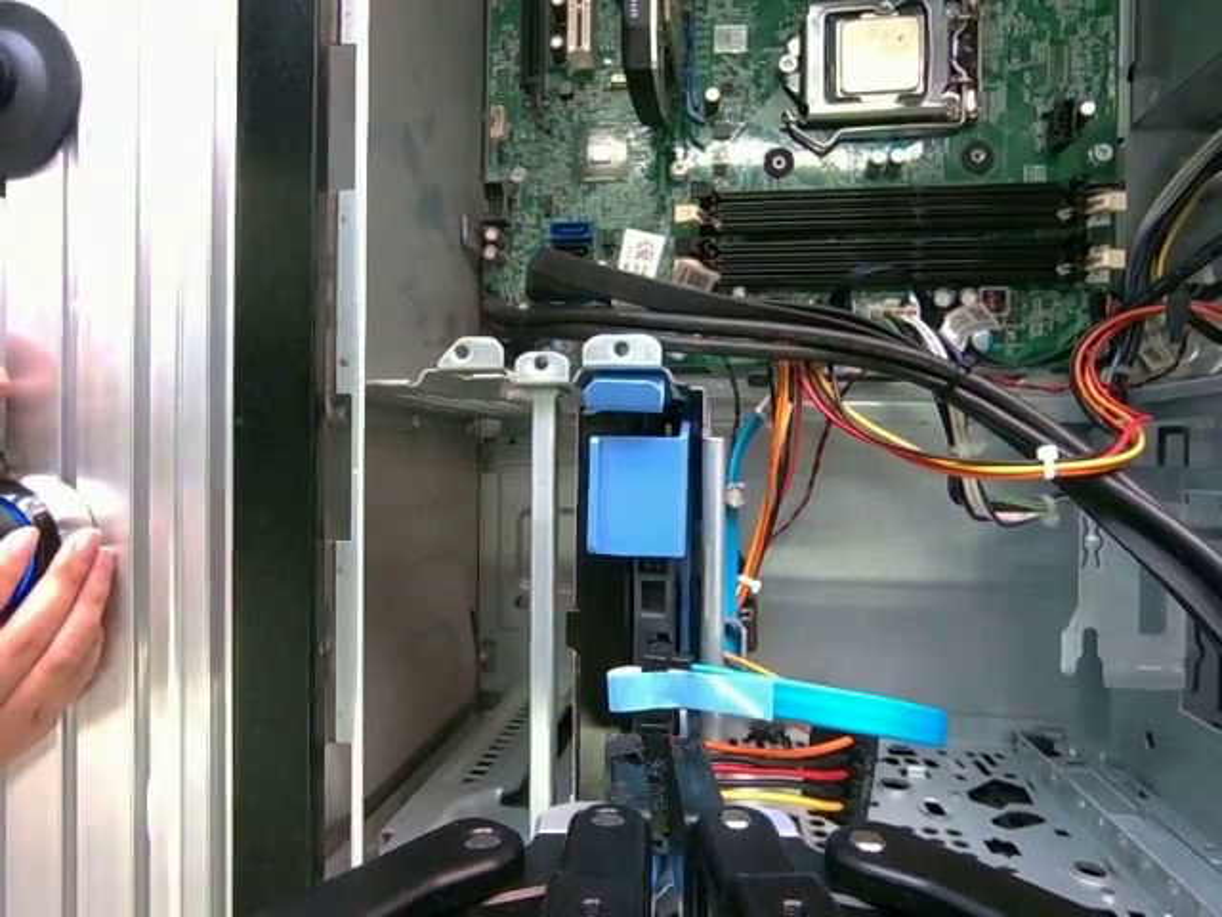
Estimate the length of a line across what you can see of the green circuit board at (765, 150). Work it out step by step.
Actual size ≈ 24.5 cm
Edge pixels: (485, 150), (1117, 150)
Size in the image = 1117 - 485 = 632 px
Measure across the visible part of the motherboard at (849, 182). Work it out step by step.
Actual size ≈ 24.4 cm
Edge pixels: (485, 182), (1116, 182)
Size in the image = 1116 - 485 = 631 px
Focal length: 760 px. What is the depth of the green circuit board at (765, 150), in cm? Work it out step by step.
Depth = focal length * actual size / size in the image = 760 * 24.5 / 632 = 29.5 cm
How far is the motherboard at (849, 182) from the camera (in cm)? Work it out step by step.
Depth = focal length * actual size / size in the image = 760 * 24.4 / 631 = 29.4 cm
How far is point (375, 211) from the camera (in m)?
0.218
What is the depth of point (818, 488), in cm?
31.3
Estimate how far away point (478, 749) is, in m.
0.244
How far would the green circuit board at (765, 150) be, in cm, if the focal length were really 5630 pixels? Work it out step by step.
Depth = focal length * actual size / size in the image = 5630 * 24.5 / 632 = 218.3 cm
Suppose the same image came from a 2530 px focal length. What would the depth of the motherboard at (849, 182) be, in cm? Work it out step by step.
Depth = focal length * actual size / size in the image = 2530 * 24.4 / 631 = 97.8 cm
